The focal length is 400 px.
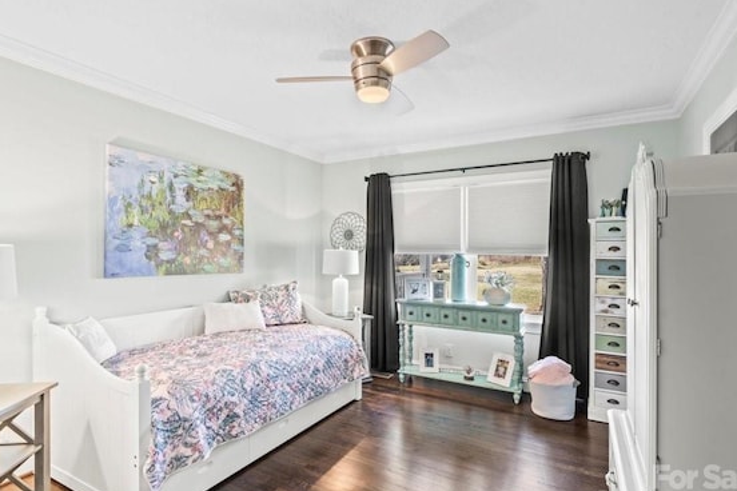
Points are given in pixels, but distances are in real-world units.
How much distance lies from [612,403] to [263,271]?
3.39 metres

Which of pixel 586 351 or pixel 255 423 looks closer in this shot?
pixel 255 423

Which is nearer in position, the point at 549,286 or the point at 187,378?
the point at 187,378

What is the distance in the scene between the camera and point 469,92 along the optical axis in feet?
10.2

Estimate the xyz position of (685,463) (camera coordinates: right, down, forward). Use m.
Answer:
(0.89, 0.61, 1.12)

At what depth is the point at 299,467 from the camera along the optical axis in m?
2.50

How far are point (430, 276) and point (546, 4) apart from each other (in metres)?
2.97

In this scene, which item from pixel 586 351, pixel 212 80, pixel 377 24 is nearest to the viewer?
pixel 377 24

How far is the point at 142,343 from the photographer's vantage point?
2935mm

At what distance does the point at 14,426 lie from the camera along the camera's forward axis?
1.96 metres

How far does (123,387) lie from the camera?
73.4 inches

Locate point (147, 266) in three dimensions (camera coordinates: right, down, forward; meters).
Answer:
(-1.72, 0.16, 3.09)

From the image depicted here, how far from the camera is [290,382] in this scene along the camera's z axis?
2.79 metres

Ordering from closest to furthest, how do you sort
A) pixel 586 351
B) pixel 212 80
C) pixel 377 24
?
1. pixel 377 24
2. pixel 212 80
3. pixel 586 351

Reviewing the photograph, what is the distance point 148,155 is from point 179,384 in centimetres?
190

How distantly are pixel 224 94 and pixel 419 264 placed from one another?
2652 mm

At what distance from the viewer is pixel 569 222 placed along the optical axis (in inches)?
144

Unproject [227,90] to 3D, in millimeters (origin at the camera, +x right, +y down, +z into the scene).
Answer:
(-1070, -1176, 3057)

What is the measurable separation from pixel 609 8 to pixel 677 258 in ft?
5.10

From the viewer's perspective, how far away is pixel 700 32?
2262 mm

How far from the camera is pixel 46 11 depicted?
81.1 inches

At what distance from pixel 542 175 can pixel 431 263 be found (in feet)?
4.77

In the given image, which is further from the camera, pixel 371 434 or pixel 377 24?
pixel 371 434
